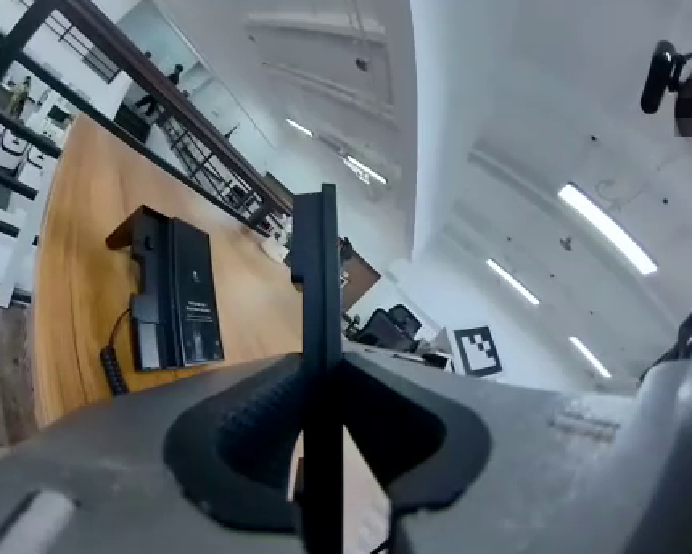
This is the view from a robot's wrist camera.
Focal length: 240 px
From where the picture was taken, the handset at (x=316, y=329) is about 11.0 centimetres away.
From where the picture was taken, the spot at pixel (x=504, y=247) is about 446.7 centimetres away.
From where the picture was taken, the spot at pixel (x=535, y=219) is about 329.2 centimetres away.
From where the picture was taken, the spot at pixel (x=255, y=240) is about 105.1 centimetres away.
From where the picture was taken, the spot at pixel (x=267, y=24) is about 297.6 centimetres away.
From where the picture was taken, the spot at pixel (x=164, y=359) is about 21.6 centimetres away.
